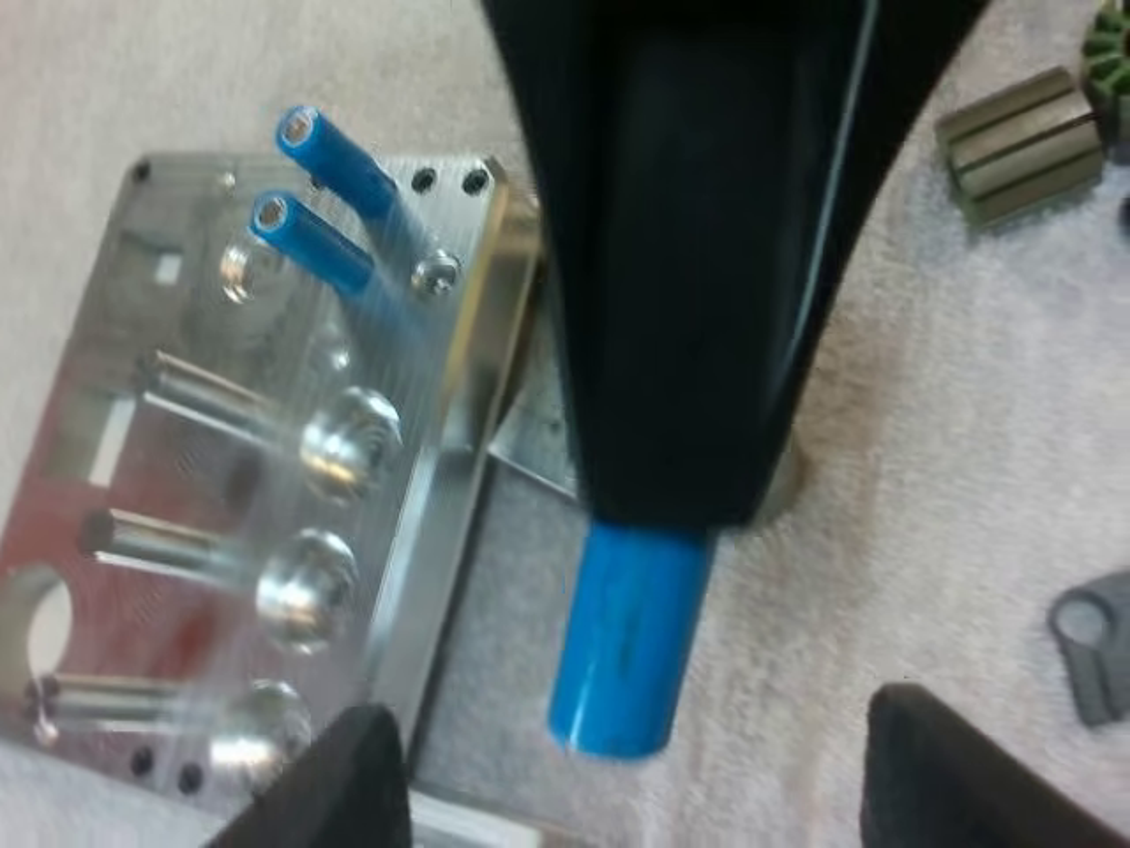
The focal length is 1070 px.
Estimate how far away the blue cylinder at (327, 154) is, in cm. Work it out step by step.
Actual span: about 5.0 cm
Endpoints: (283, 117), (392, 209)
Span in the image = sqrt((392 - 283)^2 + (209 - 117)^2) = 143 px
Distance from the camera = focal length * actual span / span in the image = 1070 * 5.0 / 143 = 37.4 cm
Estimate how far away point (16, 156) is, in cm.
58.3
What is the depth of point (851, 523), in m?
0.357
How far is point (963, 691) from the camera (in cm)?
33.1
